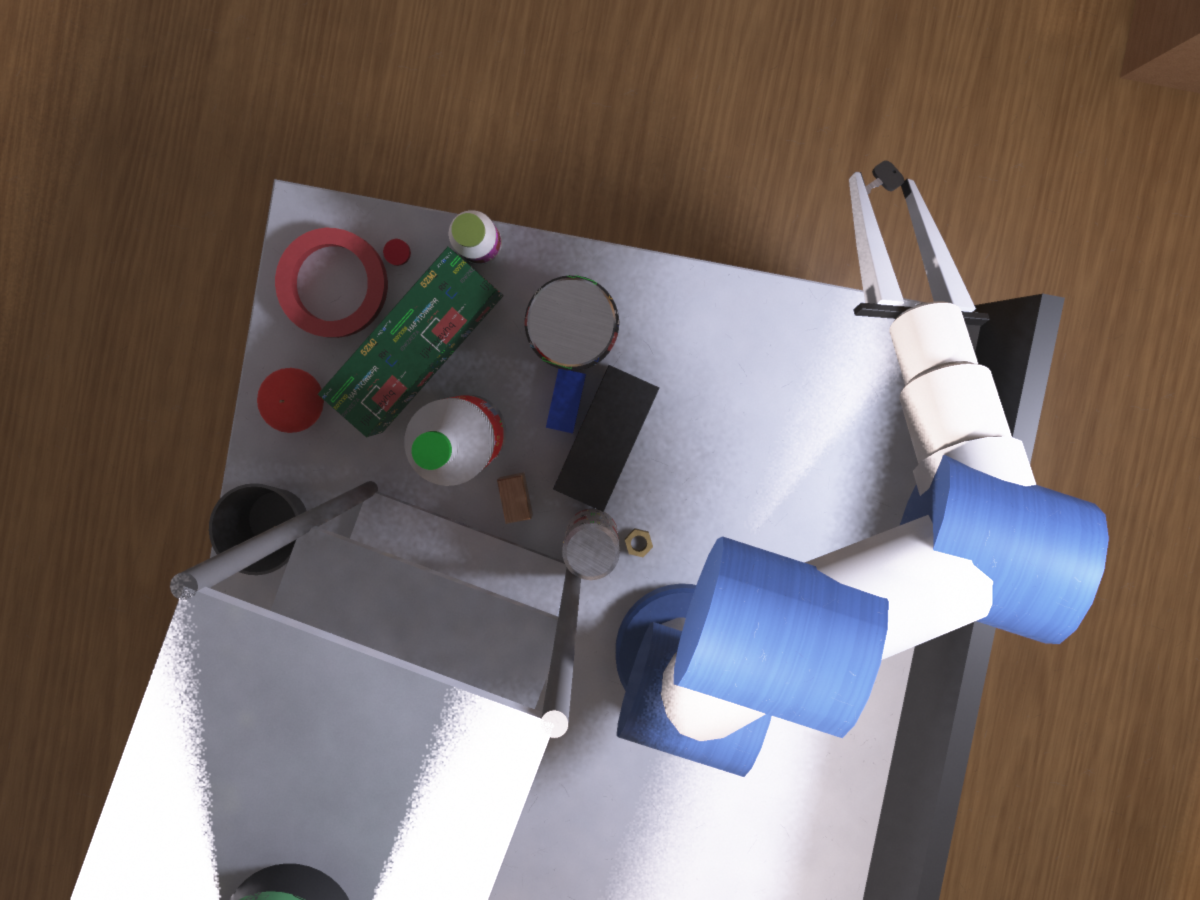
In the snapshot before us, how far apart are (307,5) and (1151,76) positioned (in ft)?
4.32

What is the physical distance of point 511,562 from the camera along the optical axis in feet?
4.29

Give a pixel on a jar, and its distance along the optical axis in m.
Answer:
(571, 322), 1.169 m

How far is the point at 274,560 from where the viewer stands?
49.89 inches

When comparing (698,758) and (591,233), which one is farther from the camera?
(591,233)

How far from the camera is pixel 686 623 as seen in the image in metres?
0.90

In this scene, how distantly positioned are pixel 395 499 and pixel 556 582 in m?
0.18

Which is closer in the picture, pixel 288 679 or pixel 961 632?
pixel 288 679

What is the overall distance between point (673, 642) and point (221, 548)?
17.89 inches

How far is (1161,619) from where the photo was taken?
209.2 centimetres

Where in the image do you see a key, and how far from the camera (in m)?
(886, 177), 1.048 m

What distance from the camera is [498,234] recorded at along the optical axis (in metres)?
1.26

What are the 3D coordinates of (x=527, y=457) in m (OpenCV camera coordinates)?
(-0.074, 0.008, 1.316)

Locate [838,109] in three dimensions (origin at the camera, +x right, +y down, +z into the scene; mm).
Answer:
(376, -537, 2041)

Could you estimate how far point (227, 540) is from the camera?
126.1 centimetres

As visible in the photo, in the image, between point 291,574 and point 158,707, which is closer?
point 158,707

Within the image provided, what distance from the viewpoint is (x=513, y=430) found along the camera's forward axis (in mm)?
1315

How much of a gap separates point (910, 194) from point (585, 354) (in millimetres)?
316

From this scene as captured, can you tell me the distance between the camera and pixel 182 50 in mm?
2035
